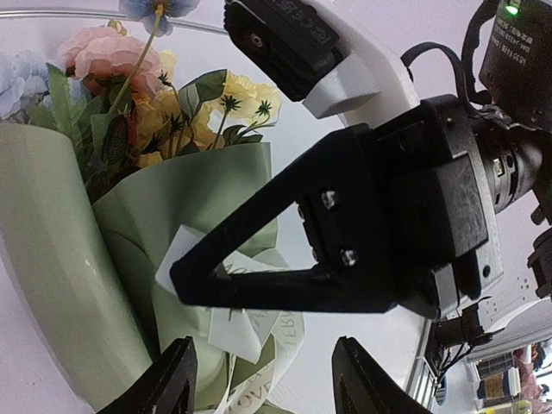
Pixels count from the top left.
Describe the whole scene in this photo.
A bouquet with pink, yellow and blue flowers in green wrapping lies on a pale surface, tied with a whitish ribbon. A black robot gripper on a white arm reaches over it from the right, and the tips of two dark gripper fingers show at the bottom edge. More cluttered items are visible in the background at the lower right.
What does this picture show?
It shows a black robot gripper next to a wrapped bouquet of colourful flowers on a light surface.
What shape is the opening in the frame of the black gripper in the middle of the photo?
It is roughly triangular.
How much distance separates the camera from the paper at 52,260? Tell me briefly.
About 4.3 inches.
